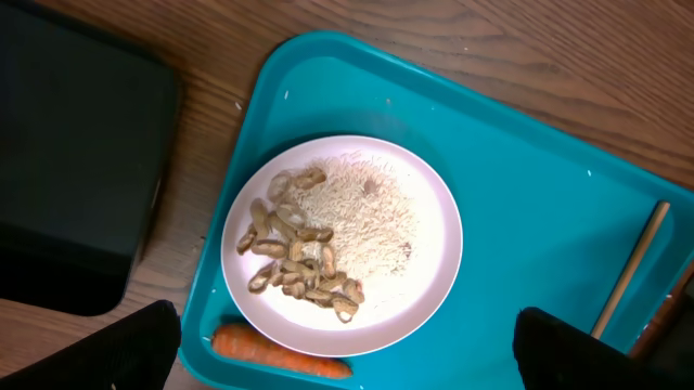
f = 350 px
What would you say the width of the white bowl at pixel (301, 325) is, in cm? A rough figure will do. Probably around 18 cm.
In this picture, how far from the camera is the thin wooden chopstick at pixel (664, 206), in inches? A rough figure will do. About 12 in.
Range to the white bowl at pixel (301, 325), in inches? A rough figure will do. Looks like 12 in.
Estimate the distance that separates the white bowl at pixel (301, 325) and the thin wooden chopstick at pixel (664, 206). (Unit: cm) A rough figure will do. That's roughly 34 cm.
